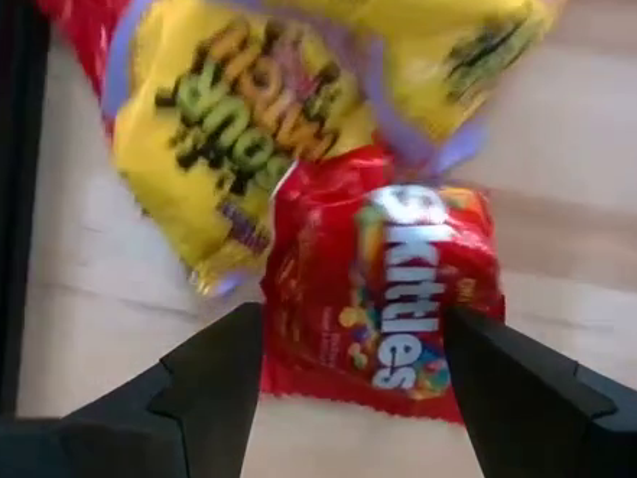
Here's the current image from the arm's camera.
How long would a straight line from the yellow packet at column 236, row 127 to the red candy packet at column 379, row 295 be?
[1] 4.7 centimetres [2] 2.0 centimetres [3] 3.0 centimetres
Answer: 1
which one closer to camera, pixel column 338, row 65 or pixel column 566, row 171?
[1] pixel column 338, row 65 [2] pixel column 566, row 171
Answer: 1
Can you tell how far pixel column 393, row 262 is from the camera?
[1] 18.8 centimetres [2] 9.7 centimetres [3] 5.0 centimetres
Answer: 2
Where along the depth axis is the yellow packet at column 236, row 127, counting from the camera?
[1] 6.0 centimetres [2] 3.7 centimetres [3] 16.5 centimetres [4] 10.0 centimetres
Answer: 4
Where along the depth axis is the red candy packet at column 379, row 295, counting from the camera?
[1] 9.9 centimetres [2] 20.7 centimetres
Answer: 1
